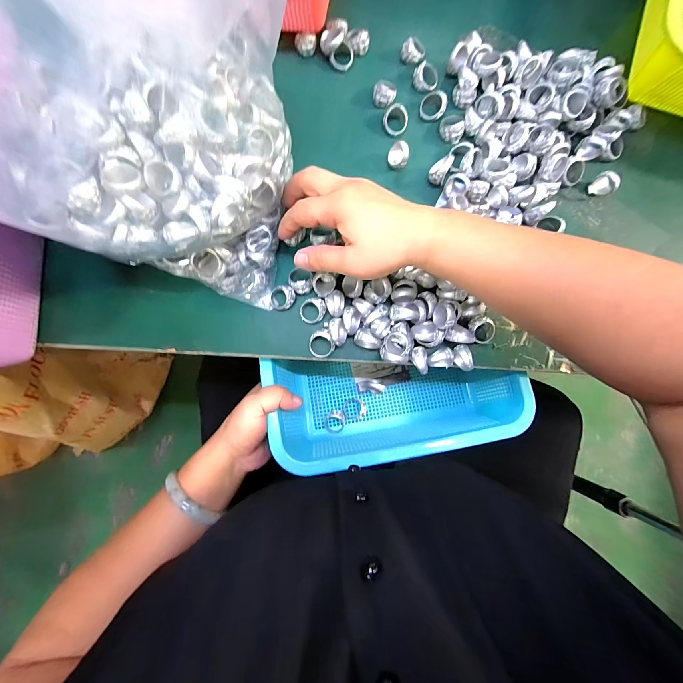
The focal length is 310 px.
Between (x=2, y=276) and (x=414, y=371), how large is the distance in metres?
0.386

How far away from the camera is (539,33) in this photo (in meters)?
0.336

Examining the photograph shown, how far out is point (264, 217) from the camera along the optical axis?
0.891ft

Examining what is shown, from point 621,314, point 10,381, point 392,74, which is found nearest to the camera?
point 621,314

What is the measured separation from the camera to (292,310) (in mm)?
297

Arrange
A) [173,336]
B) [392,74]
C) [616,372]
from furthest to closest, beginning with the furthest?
[392,74], [173,336], [616,372]

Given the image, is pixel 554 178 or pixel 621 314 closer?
pixel 621 314

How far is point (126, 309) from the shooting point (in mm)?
288

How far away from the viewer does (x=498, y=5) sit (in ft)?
1.132

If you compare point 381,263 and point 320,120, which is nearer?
point 381,263

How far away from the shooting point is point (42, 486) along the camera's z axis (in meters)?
0.930

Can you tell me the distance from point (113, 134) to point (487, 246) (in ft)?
0.805

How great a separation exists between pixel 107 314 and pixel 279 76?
0.288 metres

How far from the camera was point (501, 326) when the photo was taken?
0.298 metres

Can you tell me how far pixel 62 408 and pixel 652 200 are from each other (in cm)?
104.0

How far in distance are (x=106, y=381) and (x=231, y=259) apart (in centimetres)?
79.5

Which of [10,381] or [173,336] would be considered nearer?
[173,336]

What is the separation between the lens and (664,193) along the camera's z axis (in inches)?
12.47

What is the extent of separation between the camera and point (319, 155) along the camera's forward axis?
312mm

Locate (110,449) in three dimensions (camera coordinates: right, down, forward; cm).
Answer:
(-69.5, 32.4, 92.9)

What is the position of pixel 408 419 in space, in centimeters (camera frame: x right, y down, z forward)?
(7.9, 9.2, 36.5)

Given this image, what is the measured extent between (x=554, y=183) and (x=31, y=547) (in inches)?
59.76

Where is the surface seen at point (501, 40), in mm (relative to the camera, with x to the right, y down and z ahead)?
(170, -321, 328)
